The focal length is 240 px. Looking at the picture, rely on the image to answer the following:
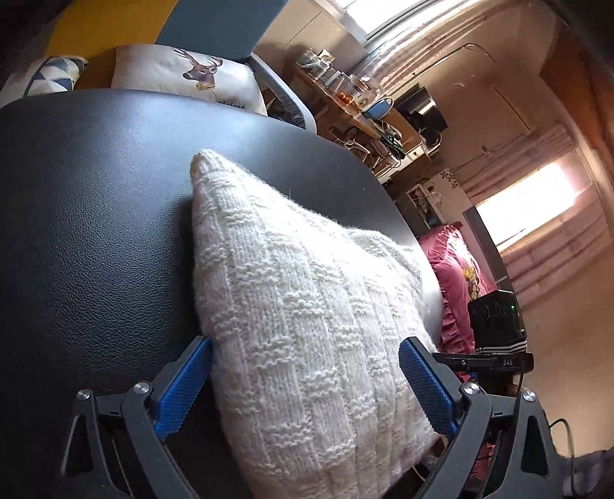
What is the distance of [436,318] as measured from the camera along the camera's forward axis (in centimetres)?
47.7

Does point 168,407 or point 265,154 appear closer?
point 168,407

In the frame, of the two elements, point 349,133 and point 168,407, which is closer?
point 168,407

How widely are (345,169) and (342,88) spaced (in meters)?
0.864

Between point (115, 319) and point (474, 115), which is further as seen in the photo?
point (474, 115)

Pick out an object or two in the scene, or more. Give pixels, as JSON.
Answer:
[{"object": "cream knit sweater", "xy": [307, 307]}, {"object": "folded cream knitted garment", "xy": [307, 326]}, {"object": "black leather seat", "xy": [96, 230]}]

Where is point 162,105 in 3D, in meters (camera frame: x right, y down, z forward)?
(-0.187, -0.212, 0.208)

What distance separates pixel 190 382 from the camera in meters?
0.089

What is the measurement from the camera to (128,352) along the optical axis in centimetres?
10.7

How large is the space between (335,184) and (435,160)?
264.5cm

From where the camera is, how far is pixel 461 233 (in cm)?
230.5

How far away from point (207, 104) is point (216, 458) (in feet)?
1.362

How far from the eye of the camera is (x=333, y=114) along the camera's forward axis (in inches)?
35.71

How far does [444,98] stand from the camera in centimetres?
175.7

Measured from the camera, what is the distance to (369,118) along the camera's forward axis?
1444 mm

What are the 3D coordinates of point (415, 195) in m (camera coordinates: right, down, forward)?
(1.248, -0.840, 2.407)

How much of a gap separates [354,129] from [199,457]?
1.587 metres

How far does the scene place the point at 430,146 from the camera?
6.358 ft
